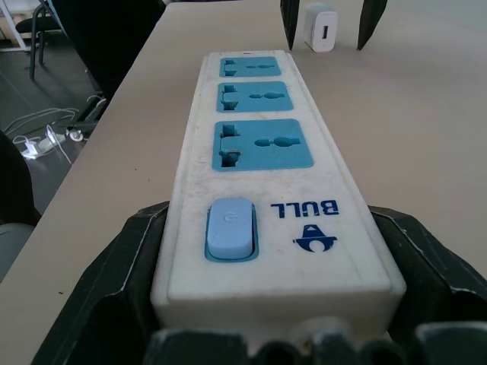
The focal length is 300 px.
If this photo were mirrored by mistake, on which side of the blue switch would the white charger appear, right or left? left
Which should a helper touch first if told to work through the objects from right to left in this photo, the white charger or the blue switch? the white charger
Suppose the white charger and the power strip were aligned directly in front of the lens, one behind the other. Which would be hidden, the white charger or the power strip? the white charger
